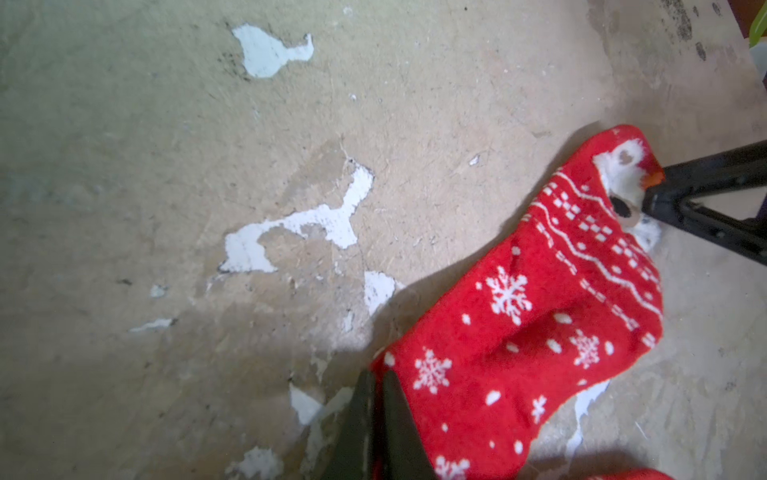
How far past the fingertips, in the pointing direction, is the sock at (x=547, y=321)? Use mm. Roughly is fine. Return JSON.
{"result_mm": 25}
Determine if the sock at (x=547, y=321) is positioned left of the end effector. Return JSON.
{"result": false}
